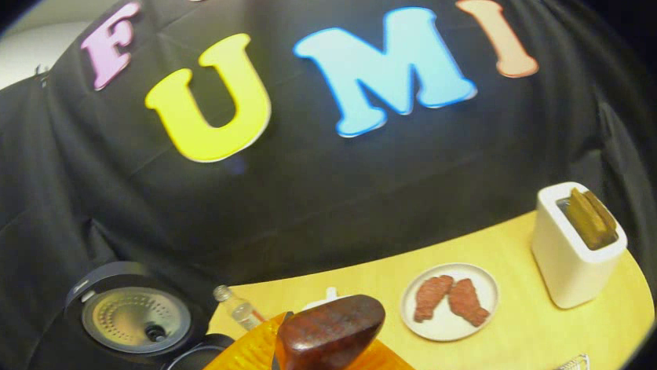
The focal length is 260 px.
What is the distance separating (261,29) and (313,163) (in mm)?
400

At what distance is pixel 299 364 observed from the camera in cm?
5.6

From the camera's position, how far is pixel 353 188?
0.612 metres

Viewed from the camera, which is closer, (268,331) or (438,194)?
(268,331)

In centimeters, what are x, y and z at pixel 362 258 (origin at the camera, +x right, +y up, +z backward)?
(10.0, -23.4, -68.6)

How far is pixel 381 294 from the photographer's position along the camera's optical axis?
0.519 metres

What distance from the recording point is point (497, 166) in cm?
57.6

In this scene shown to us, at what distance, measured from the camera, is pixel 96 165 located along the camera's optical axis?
1.942 ft

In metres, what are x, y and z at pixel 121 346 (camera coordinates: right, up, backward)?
(-0.370, -0.318, -0.233)

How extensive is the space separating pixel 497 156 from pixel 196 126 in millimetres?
790

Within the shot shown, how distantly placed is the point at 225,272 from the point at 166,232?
253 mm

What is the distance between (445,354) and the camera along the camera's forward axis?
310 mm

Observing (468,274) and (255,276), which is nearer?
(468,274)

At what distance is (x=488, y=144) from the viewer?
0.556 metres

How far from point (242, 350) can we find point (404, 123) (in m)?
0.570

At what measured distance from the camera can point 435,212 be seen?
0.628 metres

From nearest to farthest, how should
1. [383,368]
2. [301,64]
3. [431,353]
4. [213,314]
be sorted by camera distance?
[383,368]
[431,353]
[301,64]
[213,314]

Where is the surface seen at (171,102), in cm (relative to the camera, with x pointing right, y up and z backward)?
(-40.2, 26.3, -53.4)

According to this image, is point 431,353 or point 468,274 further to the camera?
point 468,274

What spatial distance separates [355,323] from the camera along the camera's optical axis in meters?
0.063

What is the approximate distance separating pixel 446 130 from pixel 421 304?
44.7 cm

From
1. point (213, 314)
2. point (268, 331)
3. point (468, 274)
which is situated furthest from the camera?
point (213, 314)

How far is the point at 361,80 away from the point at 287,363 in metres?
0.568
